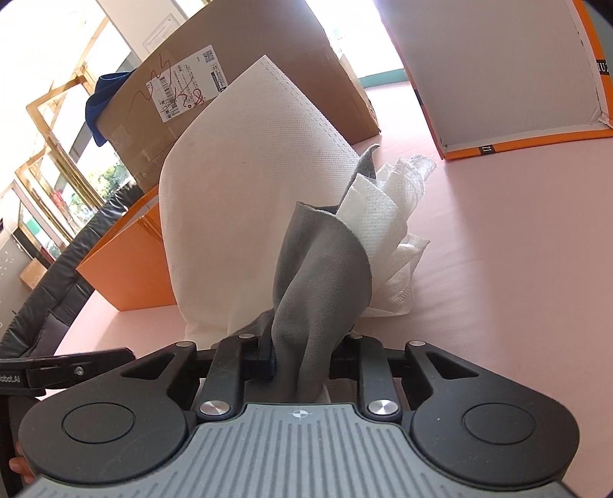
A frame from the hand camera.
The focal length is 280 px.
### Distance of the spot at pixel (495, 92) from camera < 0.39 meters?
Yes

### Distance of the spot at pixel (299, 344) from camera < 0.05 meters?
No

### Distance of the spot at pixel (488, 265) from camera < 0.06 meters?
No

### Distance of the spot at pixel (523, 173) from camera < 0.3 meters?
Yes

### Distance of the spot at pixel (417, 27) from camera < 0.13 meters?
No

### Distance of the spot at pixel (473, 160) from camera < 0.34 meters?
Yes

